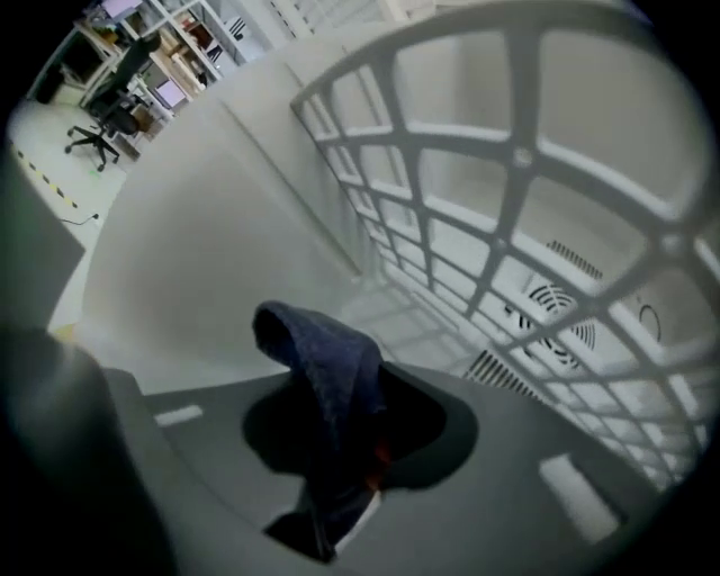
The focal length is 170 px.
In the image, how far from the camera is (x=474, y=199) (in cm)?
17.0

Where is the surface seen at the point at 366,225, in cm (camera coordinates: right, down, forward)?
(0.4, -4.9, 14.6)

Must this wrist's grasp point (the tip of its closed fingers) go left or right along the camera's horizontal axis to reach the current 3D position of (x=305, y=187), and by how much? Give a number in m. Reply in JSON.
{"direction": "left", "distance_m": 0.029}

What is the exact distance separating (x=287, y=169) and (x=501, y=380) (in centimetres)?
21.6

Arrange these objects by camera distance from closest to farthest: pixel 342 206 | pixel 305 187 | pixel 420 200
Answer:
1. pixel 420 200
2. pixel 305 187
3. pixel 342 206

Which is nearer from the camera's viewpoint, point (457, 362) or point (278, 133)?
point (278, 133)

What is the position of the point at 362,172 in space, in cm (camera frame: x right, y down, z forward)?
(0.1, -5.8, 8.2)

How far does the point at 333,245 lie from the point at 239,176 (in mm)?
84

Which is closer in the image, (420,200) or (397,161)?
(420,200)

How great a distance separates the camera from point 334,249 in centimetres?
14.1

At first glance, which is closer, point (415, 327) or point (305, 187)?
point (305, 187)

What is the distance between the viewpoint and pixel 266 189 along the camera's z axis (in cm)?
8.4

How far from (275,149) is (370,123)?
0.224 feet

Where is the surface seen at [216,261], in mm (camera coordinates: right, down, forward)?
(-90, -12, 86)

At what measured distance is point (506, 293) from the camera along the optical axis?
0.06m

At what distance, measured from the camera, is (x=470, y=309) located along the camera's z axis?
0.337 ft

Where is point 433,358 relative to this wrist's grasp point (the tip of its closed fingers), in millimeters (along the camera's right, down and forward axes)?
(69, 14, 25)

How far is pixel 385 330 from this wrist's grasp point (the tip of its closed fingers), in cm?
6.3

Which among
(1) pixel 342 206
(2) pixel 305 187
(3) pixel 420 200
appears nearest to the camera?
(3) pixel 420 200

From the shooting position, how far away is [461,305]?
0.375ft

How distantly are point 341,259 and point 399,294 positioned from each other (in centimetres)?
7.3

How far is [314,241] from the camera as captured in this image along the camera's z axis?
0.12 m

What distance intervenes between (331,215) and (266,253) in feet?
0.18

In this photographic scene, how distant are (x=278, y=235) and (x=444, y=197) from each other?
185 millimetres

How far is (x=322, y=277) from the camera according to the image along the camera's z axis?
14.9cm

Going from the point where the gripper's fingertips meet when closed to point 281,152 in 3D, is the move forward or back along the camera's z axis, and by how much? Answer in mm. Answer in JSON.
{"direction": "back", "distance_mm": 29}

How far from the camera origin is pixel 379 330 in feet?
0.54
